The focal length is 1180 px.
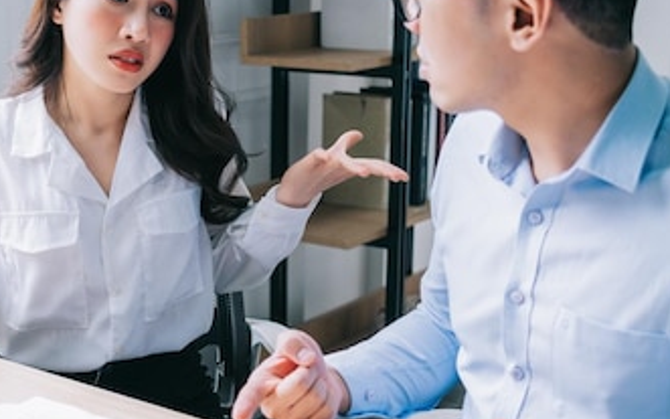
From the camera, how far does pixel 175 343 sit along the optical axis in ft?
6.10

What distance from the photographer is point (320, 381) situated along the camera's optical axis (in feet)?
4.15

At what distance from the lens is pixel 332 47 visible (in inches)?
125

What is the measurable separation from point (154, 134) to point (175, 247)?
194mm

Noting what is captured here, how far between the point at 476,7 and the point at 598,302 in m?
0.31

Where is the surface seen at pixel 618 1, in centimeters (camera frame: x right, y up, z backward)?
(27, 20, -117)

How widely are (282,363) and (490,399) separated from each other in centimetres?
24

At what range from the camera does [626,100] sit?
1179 mm

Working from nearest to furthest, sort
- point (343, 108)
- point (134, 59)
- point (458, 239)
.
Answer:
point (458, 239)
point (134, 59)
point (343, 108)

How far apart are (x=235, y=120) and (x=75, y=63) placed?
4.51 ft

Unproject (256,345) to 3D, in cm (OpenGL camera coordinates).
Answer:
(-15, -25, -215)

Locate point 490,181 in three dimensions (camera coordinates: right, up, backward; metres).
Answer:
(0.17, 0.03, -1.33)

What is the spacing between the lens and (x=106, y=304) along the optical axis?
181 centimetres

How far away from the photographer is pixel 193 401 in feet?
6.18

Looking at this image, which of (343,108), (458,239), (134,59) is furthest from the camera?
(343,108)

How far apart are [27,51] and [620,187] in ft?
3.63

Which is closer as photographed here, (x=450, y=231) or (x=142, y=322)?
(x=450, y=231)

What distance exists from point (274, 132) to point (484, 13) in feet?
7.07

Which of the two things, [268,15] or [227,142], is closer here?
[227,142]

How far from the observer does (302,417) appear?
1.24 m

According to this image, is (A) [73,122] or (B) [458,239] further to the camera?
(A) [73,122]

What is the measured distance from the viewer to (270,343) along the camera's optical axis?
2.23 meters

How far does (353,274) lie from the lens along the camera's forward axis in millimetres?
3752
